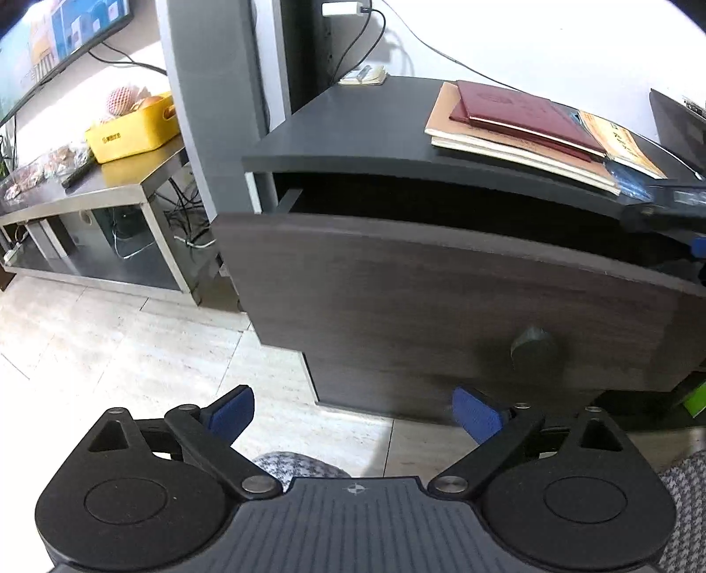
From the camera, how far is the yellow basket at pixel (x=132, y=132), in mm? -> It's roughly 580mm from the lens.
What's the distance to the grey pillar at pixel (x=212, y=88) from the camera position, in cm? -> Estimated at 45.4cm.
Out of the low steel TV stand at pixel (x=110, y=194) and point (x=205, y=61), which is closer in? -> Point (x=205, y=61) is the nearer one.
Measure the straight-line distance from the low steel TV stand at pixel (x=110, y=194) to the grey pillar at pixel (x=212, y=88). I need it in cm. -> Roughly 32.8cm in a straight line.
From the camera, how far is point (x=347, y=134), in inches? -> About 12.5in.
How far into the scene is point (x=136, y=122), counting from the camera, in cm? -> That's 55.8cm.
